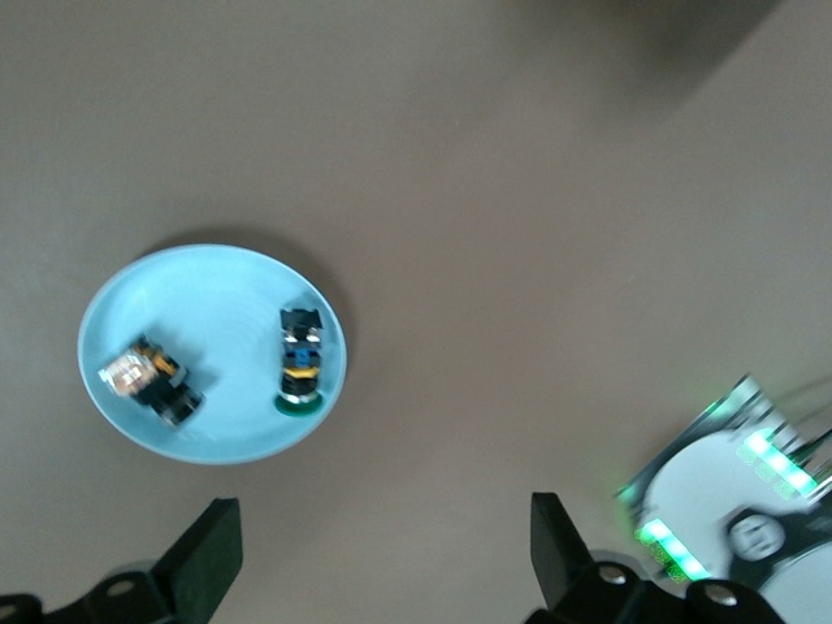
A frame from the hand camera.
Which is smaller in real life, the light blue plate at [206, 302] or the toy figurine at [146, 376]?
toy figurine
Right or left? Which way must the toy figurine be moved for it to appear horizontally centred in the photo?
right
